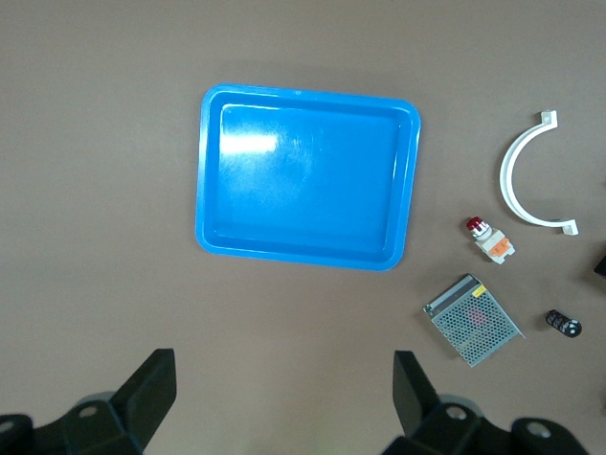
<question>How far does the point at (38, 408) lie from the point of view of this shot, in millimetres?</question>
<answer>Around 684 millimetres</answer>
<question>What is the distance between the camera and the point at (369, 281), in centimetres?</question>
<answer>Around 62.2 centimetres</answer>
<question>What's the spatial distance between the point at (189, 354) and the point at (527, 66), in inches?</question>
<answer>Around 28.7 inches</answer>
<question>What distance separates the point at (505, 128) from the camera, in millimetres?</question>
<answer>Around 576 millimetres</answer>
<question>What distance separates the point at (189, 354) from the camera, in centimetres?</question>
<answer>Around 65.6 centimetres</answer>
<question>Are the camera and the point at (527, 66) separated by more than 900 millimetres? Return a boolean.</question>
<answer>False</answer>
